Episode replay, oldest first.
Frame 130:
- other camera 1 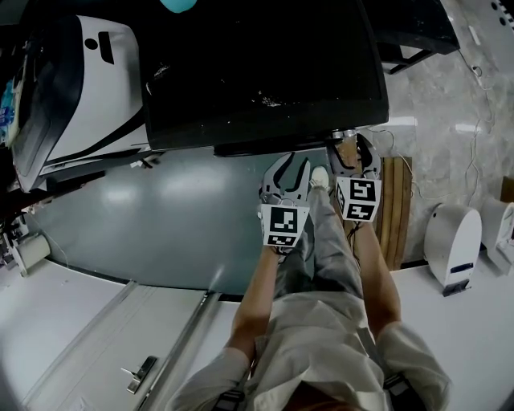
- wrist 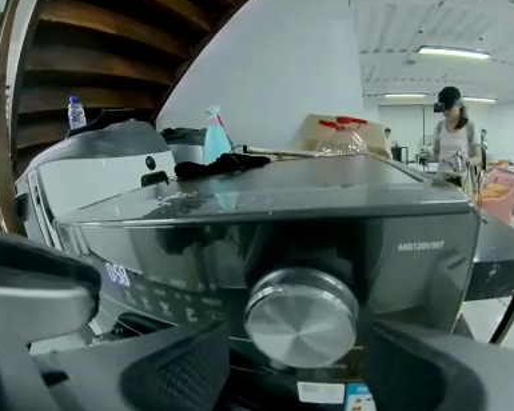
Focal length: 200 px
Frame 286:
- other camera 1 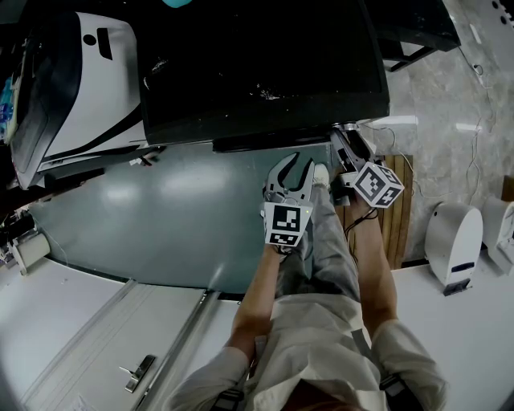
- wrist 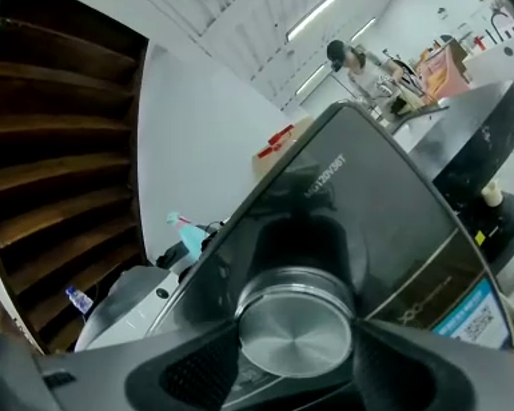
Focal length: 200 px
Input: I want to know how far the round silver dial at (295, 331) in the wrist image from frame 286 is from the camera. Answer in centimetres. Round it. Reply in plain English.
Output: The z-distance from the camera to the round silver dial at (295, 331) in the wrist image from frame 286 is 9 centimeters.
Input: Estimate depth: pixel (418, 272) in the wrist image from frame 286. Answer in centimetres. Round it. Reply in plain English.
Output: The distance from the camera to pixel (418, 272) in the wrist image from frame 286 is 8 centimeters.
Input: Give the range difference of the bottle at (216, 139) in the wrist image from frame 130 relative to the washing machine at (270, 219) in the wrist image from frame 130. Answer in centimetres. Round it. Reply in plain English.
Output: Along the viewing axis, the bottle at (216, 139) in the wrist image from frame 130 lies beyond the washing machine at (270, 219) in the wrist image from frame 130 by 46 centimeters.
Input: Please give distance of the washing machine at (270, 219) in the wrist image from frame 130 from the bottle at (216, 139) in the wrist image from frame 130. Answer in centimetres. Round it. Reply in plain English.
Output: A string stretched from the washing machine at (270, 219) in the wrist image from frame 130 to the bottle at (216, 139) in the wrist image from frame 130 would measure 51 centimeters.
